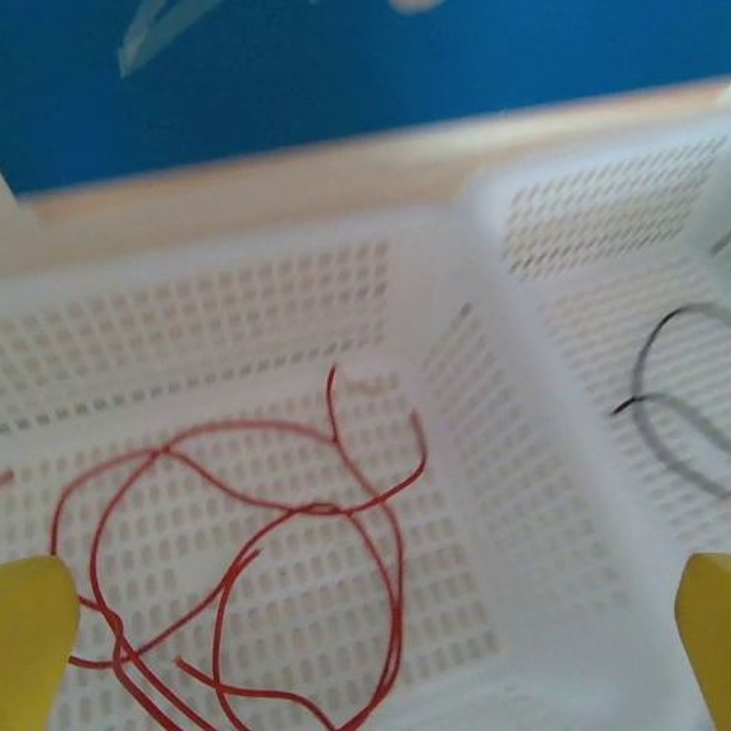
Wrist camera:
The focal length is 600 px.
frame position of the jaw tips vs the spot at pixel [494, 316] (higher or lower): Lower.
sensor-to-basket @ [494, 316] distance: 299 mm.
